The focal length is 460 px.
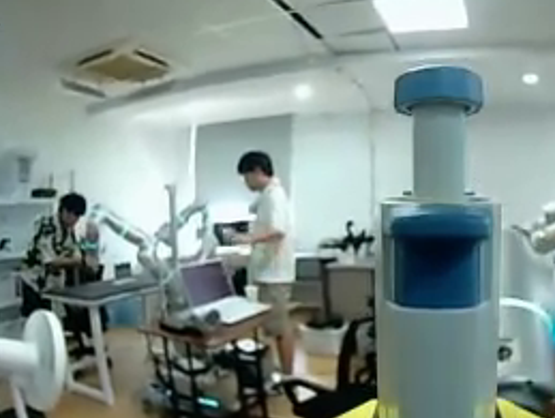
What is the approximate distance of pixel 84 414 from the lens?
2.695 meters

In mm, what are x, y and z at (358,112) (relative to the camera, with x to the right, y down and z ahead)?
(953, -1174, 5403)

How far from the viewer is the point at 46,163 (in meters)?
4.583

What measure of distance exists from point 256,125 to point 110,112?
197.1 centimetres

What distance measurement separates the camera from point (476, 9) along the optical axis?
275.3 cm

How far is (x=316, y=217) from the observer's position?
18.324 ft

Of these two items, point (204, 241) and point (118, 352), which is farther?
point (118, 352)

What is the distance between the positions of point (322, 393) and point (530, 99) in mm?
4298

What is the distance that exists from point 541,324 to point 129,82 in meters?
4.788

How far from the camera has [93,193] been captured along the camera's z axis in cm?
516.7

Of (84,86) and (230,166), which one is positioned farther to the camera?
(230,166)

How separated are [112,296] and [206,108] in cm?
305.6

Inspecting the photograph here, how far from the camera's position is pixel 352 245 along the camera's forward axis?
4544 mm

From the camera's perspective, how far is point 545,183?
14.350ft

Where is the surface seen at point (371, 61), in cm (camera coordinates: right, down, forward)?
(76.5, -129.8, 378.6)

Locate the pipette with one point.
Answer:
[438, 301]

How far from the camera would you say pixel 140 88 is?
4.788 meters

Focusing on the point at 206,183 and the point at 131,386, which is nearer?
the point at 131,386
